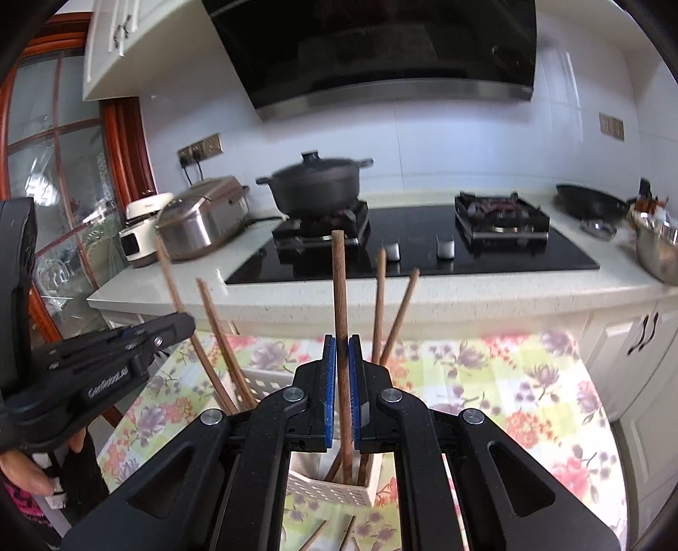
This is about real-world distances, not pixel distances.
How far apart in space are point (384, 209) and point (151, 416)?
2.693ft

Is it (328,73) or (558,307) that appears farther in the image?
(328,73)

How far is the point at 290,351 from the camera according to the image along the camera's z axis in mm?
458

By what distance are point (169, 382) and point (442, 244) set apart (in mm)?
587

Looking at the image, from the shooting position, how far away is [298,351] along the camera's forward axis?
45.5cm

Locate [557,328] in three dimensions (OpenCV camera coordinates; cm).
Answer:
(40.1, 8.9, 35.4)

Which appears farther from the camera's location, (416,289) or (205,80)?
(205,80)

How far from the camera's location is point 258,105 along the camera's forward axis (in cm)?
67.8

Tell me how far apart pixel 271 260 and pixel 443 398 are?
1.496 feet

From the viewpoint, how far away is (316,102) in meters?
0.672

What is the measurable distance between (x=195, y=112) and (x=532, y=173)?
4.453ft

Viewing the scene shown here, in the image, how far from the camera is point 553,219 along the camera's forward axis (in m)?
0.571

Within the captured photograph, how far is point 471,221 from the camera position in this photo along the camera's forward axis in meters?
0.514

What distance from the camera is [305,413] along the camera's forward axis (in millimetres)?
71

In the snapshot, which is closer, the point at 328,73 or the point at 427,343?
the point at 427,343

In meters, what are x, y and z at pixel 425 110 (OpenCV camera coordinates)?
(0.278, -0.557, 0.698)

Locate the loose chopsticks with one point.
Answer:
(307, 543)

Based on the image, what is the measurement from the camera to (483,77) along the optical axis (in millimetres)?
503
